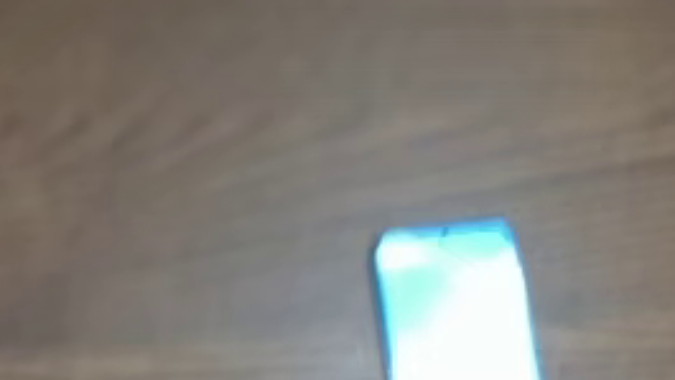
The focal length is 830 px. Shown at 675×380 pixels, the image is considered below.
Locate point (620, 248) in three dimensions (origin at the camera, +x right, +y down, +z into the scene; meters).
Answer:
(0.157, 0.032, 0.444)

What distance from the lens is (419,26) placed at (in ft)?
1.58

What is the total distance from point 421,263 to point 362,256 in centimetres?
3.1

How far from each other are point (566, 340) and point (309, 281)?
13.8 centimetres

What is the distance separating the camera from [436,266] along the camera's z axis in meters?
0.42

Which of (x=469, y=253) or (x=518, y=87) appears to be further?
(x=518, y=87)

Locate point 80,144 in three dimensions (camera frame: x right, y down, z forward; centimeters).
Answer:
(-12.7, -2.2, 43.7)

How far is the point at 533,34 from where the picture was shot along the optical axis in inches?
19.15

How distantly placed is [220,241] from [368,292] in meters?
0.08

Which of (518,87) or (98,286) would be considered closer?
(98,286)

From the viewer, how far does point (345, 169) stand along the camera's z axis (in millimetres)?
445

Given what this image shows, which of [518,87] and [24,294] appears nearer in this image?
[24,294]

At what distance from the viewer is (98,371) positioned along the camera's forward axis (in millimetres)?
399

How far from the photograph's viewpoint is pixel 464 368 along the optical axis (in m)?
0.41

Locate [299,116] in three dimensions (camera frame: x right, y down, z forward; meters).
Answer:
(-0.019, -0.039, 0.454)

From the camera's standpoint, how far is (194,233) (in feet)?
1.40

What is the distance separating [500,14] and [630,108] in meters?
0.09

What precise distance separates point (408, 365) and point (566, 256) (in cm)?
10.9

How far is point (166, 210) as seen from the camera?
1.407 feet

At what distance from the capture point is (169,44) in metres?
0.46

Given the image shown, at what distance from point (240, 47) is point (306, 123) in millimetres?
56
